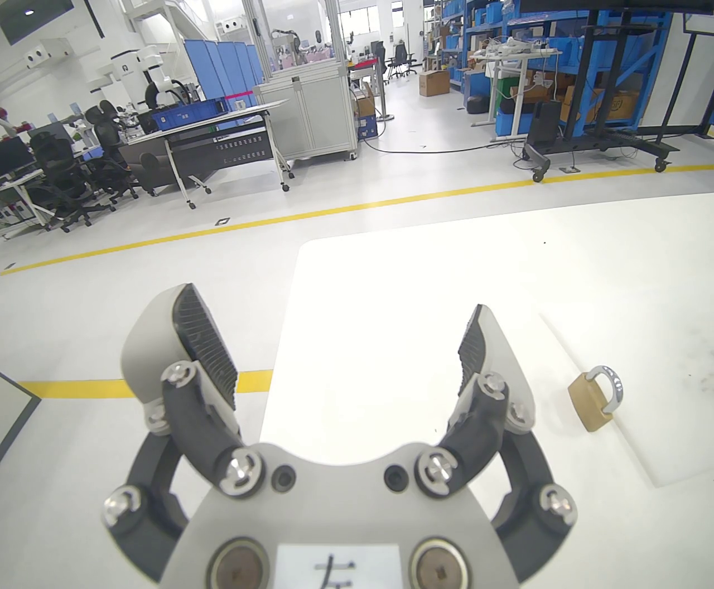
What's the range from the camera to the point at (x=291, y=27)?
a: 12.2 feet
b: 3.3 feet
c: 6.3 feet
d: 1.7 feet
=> a
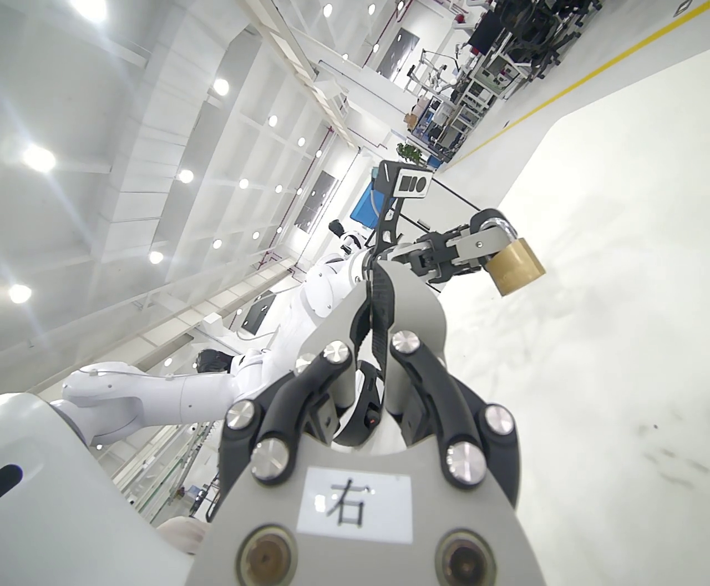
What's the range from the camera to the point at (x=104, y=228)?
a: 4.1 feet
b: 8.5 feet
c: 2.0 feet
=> b
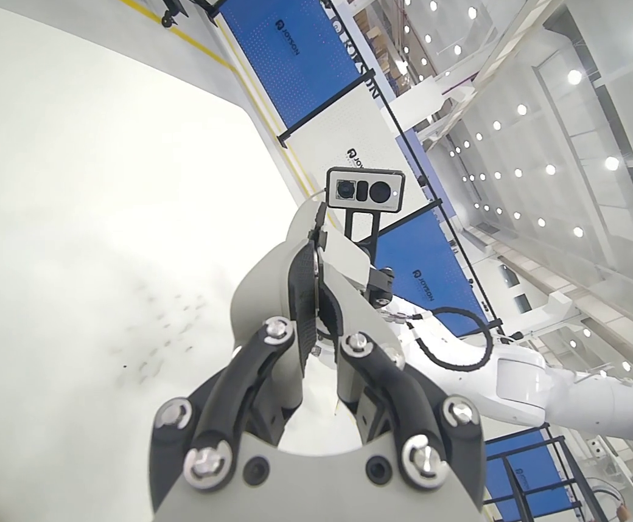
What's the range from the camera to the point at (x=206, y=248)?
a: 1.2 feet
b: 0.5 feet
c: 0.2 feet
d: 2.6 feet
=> a
